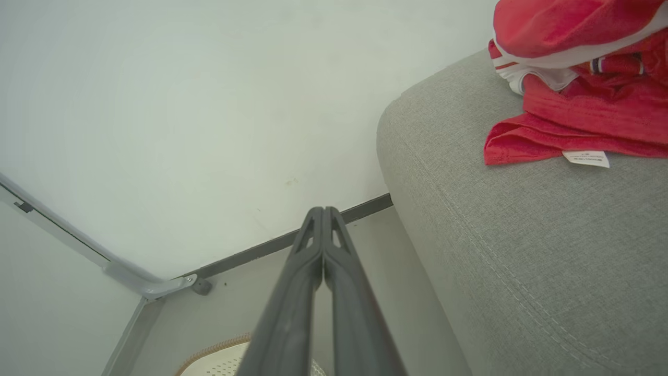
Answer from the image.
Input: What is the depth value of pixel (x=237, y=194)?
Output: Approximately 68.4 cm.
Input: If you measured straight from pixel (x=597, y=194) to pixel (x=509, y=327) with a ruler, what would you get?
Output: Approximately 12.0 cm.
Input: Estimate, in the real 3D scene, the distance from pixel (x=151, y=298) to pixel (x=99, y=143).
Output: Approximately 53.0 cm.
